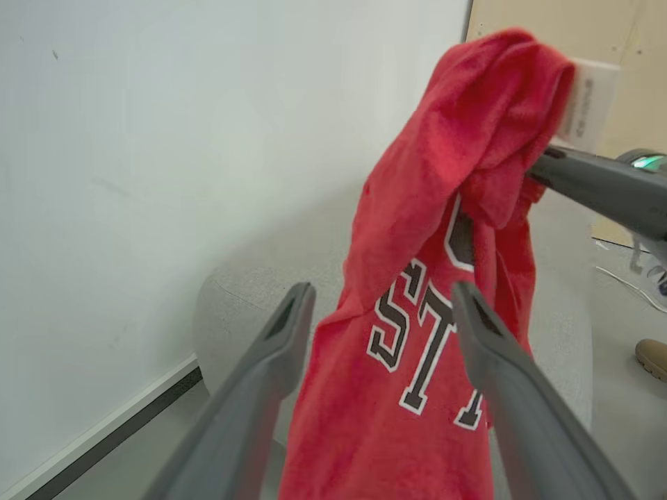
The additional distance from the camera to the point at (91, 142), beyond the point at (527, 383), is 402 mm.
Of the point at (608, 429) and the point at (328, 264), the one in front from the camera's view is the point at (328, 264).
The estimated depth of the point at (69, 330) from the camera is 511 mm.
